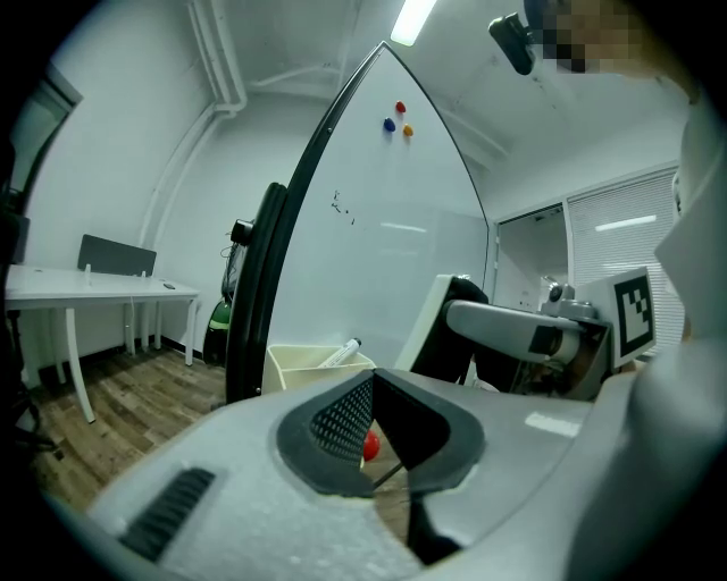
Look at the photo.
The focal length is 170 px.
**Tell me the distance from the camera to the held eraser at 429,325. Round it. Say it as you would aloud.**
Thirteen centimetres

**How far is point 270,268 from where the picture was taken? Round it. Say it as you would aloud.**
Sixteen centimetres

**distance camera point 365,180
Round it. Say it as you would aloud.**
Twenty-four centimetres

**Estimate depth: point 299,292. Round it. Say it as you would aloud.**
Nineteen centimetres

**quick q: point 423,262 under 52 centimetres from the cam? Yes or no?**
Yes

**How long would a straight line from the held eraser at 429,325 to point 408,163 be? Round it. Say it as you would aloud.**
Thirty-four centimetres

